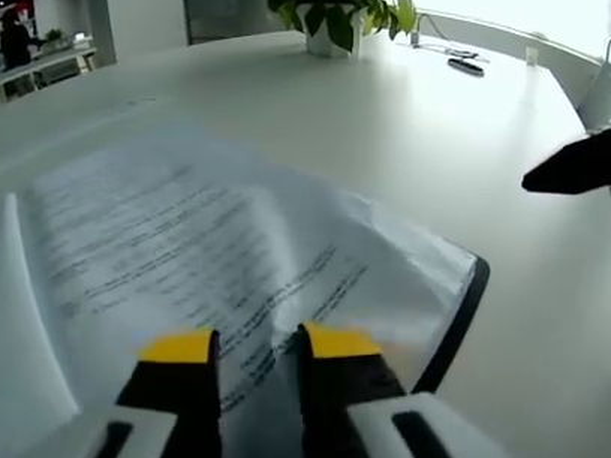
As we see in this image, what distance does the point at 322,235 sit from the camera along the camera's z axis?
0.169 m

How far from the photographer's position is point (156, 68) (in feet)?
2.030

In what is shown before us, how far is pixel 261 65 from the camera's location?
579 mm

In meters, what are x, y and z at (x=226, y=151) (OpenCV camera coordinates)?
(-0.066, -0.065, 0.255)

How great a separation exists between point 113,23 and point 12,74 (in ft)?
3.085

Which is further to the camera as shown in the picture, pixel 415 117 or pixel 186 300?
pixel 415 117

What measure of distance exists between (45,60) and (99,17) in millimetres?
643

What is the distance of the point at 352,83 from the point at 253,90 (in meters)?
0.162

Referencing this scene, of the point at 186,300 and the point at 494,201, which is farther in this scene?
the point at 494,201

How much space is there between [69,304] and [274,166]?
0.550ft

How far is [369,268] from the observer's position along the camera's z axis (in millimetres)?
148

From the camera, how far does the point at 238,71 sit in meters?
0.538

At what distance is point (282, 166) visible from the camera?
0.230m

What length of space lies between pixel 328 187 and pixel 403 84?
380 mm

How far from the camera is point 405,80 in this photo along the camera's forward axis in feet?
1.673

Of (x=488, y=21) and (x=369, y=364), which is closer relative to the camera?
(x=369, y=364)

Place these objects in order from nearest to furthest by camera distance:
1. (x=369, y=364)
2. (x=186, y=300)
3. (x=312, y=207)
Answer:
(x=369, y=364)
(x=186, y=300)
(x=312, y=207)

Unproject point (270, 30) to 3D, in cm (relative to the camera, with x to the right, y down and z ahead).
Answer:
(-27.0, -180.2, 246.0)

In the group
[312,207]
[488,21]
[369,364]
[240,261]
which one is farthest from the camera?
[488,21]

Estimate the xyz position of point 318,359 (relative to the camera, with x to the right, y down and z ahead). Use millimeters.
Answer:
(5, 39, 88)

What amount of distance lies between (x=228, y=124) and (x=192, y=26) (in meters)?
3.588

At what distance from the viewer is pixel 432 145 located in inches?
11.50

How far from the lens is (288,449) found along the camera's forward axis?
0.088m
